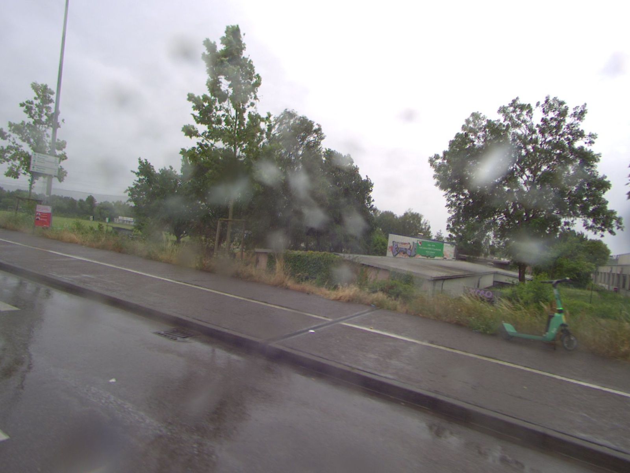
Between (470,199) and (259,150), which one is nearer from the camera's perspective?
(259,150)

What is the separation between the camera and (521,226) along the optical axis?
29.4m

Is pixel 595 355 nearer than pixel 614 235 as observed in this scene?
Yes

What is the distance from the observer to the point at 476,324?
23.9ft

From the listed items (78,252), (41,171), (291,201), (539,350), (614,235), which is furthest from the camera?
(291,201)

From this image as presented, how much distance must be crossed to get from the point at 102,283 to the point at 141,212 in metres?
51.1

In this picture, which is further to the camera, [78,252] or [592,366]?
[78,252]

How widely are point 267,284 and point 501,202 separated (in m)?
25.0

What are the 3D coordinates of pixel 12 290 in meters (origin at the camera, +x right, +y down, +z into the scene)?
(-5.46, 0.94, 7.11)

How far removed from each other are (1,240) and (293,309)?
468 inches

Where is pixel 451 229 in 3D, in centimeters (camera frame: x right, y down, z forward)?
(1192, -57, 3382)

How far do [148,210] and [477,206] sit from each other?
45.3 meters

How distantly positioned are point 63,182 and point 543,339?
908 inches

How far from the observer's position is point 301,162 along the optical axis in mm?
40501

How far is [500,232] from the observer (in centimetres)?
3478

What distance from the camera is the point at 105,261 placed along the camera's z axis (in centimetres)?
1109

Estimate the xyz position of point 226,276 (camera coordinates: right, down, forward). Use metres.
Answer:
(-2.45, 1.09, 10.88)

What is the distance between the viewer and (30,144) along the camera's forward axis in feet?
66.7

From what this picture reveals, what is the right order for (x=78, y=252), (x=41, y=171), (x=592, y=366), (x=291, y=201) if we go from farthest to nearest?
(x=291, y=201), (x=41, y=171), (x=78, y=252), (x=592, y=366)

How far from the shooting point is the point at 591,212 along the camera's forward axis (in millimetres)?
30352

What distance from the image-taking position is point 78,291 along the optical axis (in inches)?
294

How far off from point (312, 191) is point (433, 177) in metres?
17.8

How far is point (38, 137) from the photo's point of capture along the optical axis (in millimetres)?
19942
